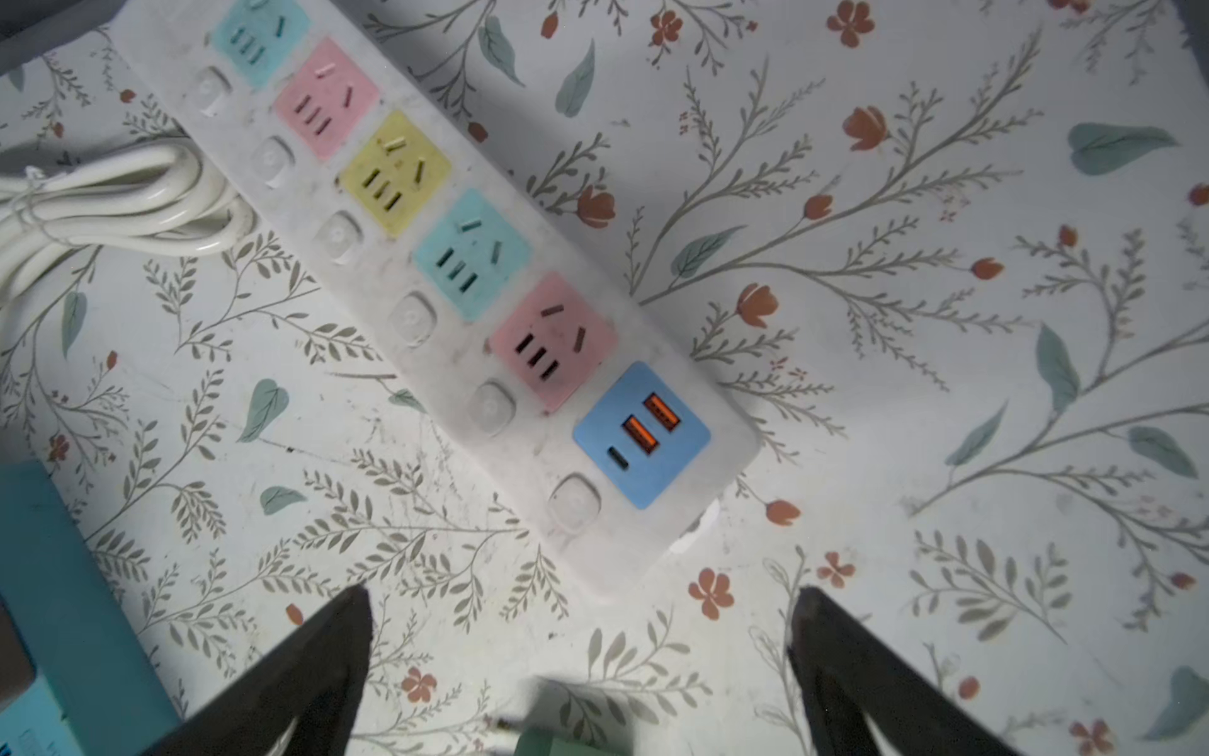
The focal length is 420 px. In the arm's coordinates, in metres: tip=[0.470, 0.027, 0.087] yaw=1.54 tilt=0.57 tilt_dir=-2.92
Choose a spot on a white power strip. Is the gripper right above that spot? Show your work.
White power strip: at (611, 439)
Where the gripper would land: (599, 543)
Offset right in the picture ≈ 0.004 m
Offset up in the picture ≈ 0.031 m
Picture right, in the arm's axes = (cos(yaw), sin(yaw)) = (cos(1.54), sin(1.54)) = (0.031, 1.000)
Picture up, in the arm's axes = (-sin(yaw), cos(yaw)) = (-1.000, 0.031)
Move = offset right × picture right + offset up × picture up = 0.004 × (0.031, 1.000) + 0.031 × (-1.000, 0.031) = (-0.031, 0.005) m
New position = tip + move = (0.470, 0.027) + (-0.031, 0.005) = (0.439, 0.032) m
Distance to move = √((-0.031)² + 0.005²) = 0.031 m
Lined up (within 0.02 m)? 0.031 ≥ 0.02, so no
